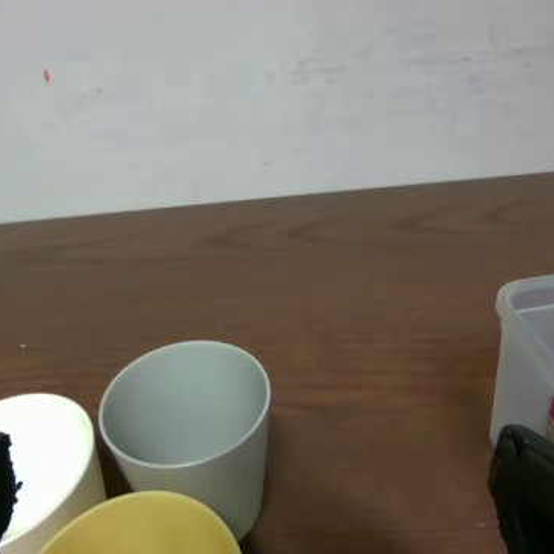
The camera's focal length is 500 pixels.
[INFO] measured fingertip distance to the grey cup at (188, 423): 184 mm
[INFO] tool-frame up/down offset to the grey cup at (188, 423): 118 mm down
